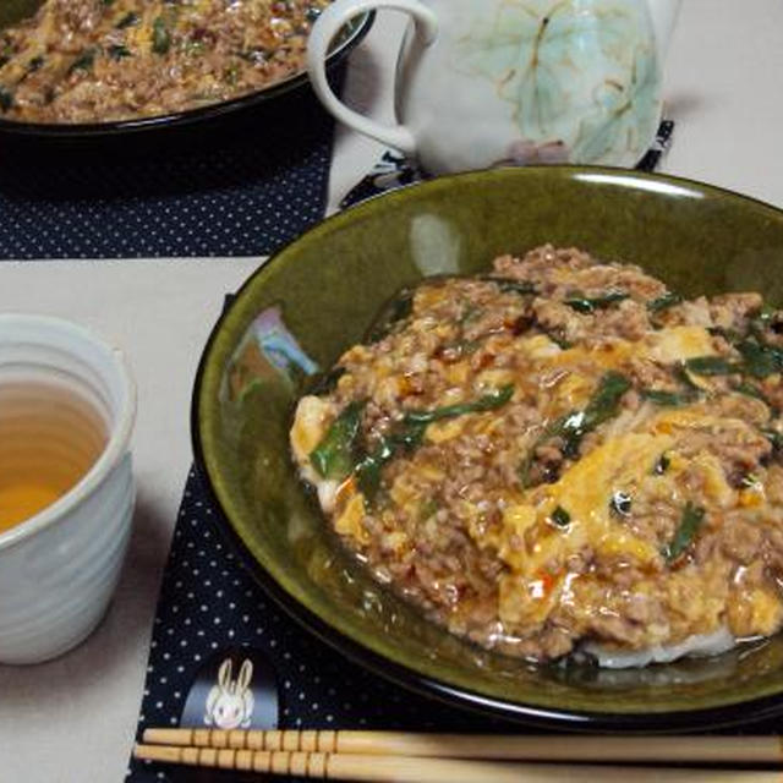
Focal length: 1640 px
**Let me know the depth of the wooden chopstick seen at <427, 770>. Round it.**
~46 cm

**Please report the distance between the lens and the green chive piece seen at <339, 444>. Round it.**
~53 cm

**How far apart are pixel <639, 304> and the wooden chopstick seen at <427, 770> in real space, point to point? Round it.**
~17 cm

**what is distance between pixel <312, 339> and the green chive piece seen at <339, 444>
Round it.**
~5 cm

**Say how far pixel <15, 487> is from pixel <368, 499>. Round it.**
~11 cm

